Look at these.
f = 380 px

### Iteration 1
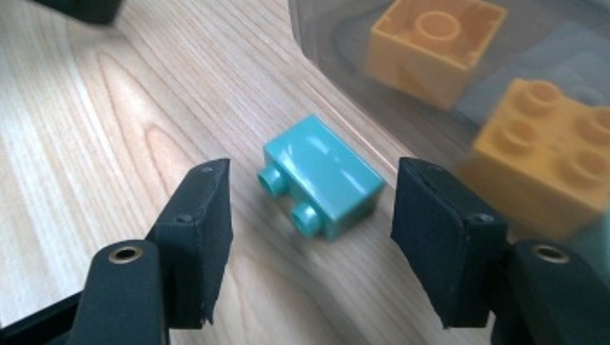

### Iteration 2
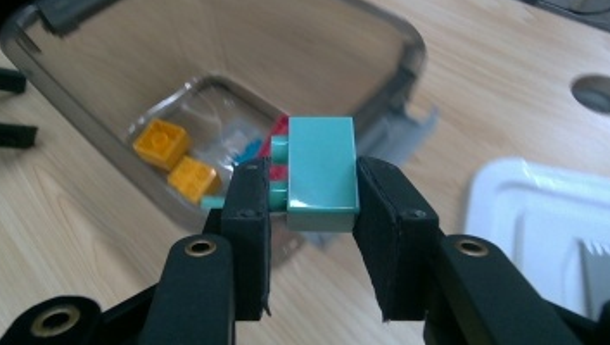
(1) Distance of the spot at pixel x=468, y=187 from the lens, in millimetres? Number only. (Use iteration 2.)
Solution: 298
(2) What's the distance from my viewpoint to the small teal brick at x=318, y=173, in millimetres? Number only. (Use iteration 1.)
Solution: 103
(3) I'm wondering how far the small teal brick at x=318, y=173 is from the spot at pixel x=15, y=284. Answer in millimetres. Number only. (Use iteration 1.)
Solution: 93
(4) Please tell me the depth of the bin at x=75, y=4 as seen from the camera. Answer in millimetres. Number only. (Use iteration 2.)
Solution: 256
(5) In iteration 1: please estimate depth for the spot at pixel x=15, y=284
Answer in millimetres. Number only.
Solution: 103
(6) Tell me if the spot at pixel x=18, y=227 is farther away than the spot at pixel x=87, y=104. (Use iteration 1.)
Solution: No.
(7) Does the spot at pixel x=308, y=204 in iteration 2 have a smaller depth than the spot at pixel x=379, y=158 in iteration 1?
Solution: Yes.
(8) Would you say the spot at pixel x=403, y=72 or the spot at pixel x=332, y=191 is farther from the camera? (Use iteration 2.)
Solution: spot at pixel x=403, y=72
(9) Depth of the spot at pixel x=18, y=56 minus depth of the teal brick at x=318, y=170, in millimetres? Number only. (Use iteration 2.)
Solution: 125
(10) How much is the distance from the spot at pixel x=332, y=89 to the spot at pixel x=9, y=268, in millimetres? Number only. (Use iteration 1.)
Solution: 120
